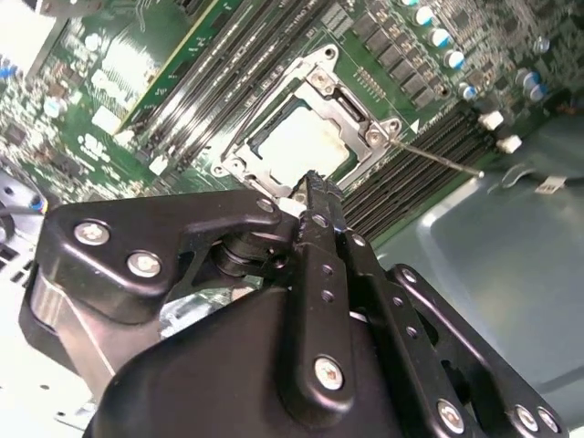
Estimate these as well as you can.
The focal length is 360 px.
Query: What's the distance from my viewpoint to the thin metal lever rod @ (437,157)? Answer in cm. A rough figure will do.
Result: 22 centimetres
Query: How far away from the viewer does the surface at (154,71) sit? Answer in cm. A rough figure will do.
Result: 20 centimetres
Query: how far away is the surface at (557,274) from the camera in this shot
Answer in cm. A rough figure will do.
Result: 16 centimetres
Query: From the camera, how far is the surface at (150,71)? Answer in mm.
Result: 196 millimetres
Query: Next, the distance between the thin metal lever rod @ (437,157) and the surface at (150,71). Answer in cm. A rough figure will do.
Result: 17 centimetres
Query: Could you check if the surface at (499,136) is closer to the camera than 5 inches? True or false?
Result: false
